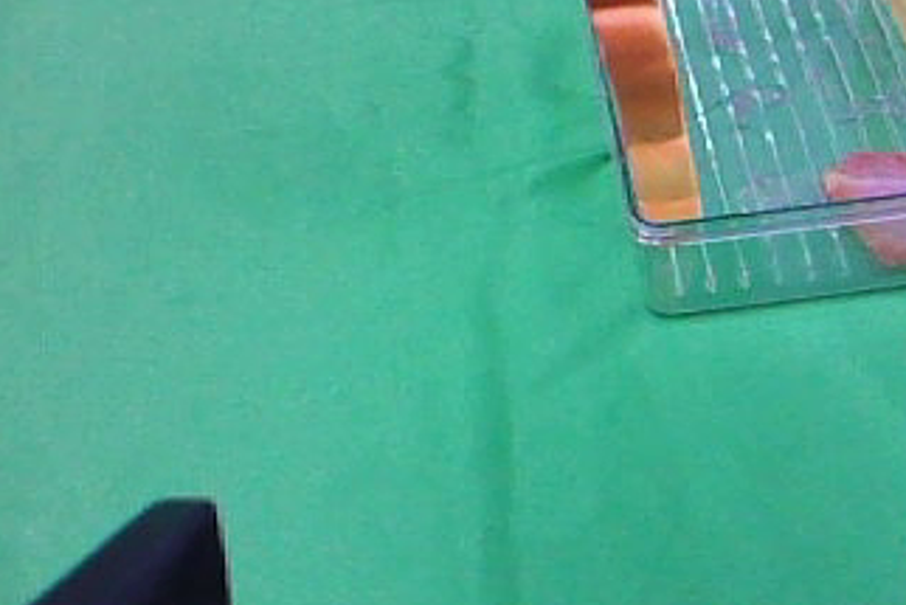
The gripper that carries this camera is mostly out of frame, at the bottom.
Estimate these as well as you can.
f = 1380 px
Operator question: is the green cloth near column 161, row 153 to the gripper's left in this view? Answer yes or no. yes
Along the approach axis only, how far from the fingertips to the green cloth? About 15.0 inches along the axis.
